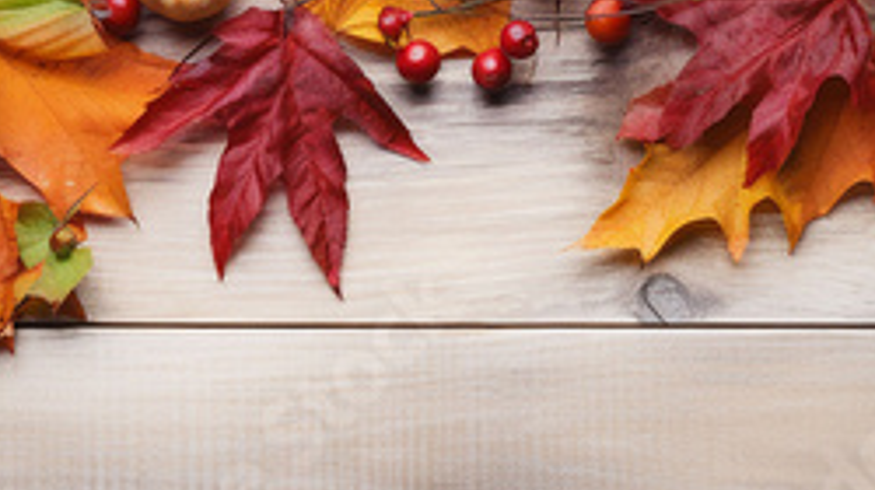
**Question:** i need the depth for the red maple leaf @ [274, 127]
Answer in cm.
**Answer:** 67.5

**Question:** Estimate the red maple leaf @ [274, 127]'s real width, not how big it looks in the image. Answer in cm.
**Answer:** 10.2

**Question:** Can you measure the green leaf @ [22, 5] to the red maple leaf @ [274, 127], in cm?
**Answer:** 9.6

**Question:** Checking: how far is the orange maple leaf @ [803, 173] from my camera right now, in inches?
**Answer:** 26.6

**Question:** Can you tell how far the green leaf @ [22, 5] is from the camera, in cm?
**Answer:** 66.5

